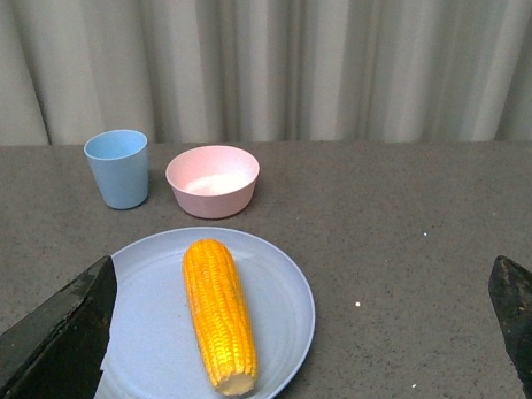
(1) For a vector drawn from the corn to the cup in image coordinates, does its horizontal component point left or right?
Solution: Left
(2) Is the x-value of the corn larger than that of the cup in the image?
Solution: Yes
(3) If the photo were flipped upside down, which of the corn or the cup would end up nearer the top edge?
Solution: The corn
